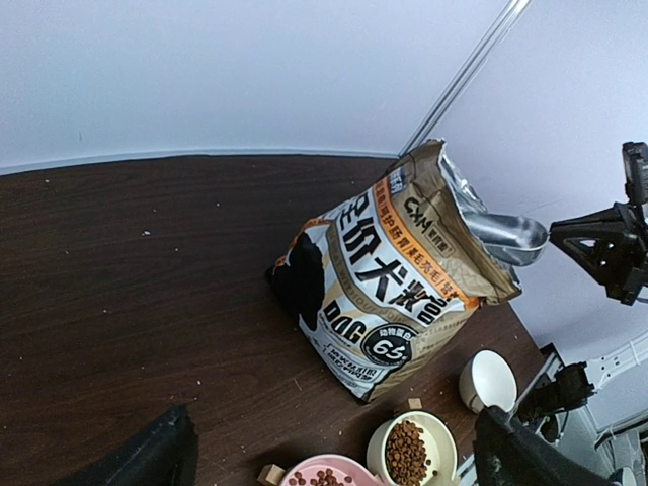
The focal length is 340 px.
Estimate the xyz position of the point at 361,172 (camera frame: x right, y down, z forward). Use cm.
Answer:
(7.3, -20.0, 82.7)

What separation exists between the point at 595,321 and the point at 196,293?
87.9cm

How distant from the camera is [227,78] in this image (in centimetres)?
53.8

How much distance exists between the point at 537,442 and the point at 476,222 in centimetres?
27.0

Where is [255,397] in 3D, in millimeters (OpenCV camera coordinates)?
(-96, 180, 394)

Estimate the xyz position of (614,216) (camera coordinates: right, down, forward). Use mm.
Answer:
(280, -37, 258)

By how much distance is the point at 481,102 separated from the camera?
81.3 centimetres

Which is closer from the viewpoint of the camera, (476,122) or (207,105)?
(207,105)

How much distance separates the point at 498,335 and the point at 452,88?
2.207ft

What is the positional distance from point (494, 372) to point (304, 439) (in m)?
0.364

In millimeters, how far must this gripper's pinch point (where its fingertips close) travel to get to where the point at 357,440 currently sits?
379

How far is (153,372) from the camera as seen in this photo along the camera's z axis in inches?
13.87

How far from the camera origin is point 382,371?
39.4 cm

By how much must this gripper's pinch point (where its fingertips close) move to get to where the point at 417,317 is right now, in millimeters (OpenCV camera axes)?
(86, 12, 243)

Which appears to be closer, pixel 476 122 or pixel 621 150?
pixel 621 150

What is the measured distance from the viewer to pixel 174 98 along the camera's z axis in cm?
51.2

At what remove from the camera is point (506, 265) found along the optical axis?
0.316m

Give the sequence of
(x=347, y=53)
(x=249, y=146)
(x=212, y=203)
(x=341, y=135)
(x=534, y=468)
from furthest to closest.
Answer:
(x=341, y=135)
(x=249, y=146)
(x=347, y=53)
(x=212, y=203)
(x=534, y=468)

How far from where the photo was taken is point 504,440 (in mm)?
74

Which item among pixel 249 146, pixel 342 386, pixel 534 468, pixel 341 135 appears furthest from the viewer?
pixel 341 135

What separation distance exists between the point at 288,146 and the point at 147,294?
48.3cm

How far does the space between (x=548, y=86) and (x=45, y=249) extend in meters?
1.068

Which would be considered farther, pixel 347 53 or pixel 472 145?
pixel 472 145

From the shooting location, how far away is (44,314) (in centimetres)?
31.6

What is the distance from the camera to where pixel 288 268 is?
1.453 ft

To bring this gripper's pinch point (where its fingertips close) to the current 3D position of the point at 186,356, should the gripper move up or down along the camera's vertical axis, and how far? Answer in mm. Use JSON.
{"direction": "down", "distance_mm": 76}

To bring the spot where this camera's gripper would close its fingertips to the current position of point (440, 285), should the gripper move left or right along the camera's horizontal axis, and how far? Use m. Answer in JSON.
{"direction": "right", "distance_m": 0.105}
